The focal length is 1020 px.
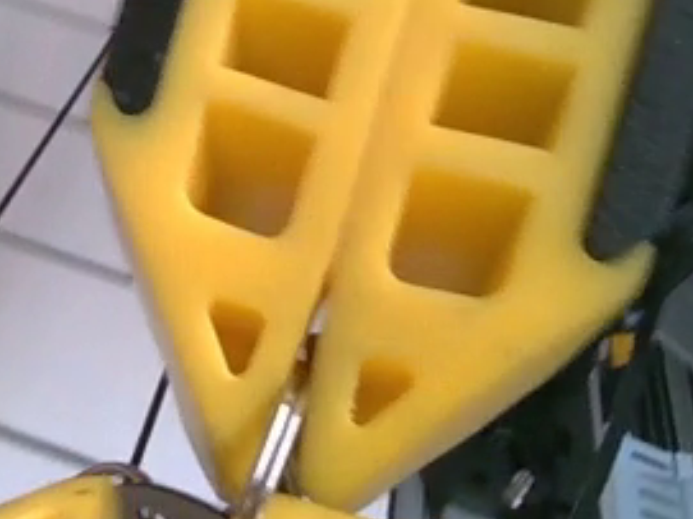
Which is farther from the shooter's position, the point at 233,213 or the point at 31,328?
the point at 31,328

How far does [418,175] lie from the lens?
9.1cm

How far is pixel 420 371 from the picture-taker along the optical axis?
0.090 m

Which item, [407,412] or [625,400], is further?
[625,400]

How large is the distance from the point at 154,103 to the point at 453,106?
2.8cm

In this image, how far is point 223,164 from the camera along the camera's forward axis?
96 mm

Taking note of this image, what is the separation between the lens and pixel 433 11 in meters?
0.091

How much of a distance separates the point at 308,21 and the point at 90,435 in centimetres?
32.2

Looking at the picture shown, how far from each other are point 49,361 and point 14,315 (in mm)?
28

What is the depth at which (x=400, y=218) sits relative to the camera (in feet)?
0.302

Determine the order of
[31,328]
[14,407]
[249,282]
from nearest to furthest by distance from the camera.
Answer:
[249,282]
[14,407]
[31,328]

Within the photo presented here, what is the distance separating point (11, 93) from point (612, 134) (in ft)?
1.588

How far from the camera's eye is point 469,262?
0.325 feet

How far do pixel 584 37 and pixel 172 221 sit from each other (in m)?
0.039

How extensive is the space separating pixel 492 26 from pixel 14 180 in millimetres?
421

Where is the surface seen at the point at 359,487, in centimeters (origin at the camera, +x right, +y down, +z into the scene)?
(0.1, 1.9, 9.1)

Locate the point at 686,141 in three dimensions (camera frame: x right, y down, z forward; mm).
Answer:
(28, -10, 91)

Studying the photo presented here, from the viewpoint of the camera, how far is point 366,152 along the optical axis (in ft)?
0.298

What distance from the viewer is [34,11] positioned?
587 millimetres

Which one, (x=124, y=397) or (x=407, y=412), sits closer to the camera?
(x=407, y=412)

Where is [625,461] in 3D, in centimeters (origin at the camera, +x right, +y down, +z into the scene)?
(11.8, 8.6, 47.6)

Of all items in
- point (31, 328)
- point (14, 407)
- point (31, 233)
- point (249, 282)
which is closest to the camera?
point (249, 282)

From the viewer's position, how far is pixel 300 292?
89 mm
